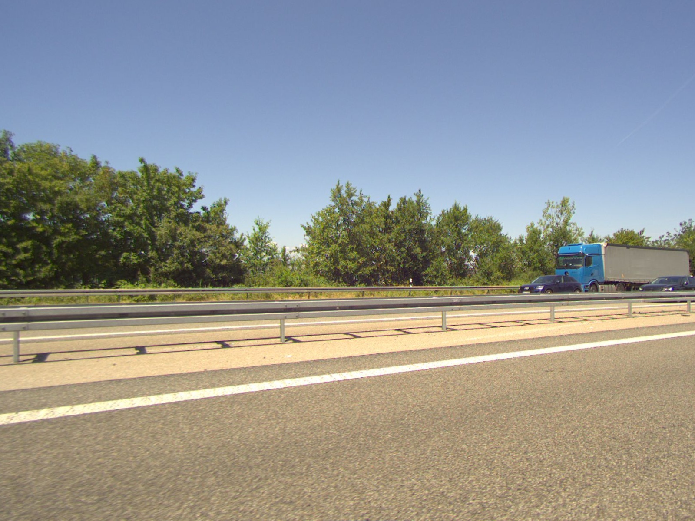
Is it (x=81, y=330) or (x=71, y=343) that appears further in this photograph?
(x=81, y=330)

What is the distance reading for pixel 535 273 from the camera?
42.2m

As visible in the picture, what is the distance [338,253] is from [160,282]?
13.3 meters

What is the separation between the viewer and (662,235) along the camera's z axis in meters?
64.3

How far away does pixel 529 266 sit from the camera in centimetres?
4254

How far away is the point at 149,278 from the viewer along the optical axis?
92.1 feet

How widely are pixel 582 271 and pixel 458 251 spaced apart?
11.6m

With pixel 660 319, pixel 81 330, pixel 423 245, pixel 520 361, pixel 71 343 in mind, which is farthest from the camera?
pixel 423 245

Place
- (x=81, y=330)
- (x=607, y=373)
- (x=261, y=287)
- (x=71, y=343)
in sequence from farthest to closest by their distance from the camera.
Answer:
(x=261, y=287) → (x=81, y=330) → (x=71, y=343) → (x=607, y=373)

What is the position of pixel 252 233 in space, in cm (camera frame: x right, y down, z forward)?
(-762, -210, 3489)

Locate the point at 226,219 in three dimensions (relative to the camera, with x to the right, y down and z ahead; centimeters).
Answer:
(-852, -274, 3058)

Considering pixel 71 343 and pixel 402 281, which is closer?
pixel 71 343

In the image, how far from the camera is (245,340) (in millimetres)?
7789

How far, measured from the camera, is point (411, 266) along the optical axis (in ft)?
122

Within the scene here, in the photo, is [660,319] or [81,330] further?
[660,319]

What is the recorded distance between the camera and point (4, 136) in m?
24.2

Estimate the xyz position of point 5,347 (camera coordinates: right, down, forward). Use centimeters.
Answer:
(-543, 134, 708)

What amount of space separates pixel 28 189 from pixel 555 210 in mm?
50921

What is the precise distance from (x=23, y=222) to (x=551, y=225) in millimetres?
49303

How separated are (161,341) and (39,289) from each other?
1783 cm

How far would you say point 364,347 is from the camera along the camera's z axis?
7.27 meters

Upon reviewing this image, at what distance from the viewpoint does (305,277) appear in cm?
3083

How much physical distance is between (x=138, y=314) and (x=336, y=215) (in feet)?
90.3
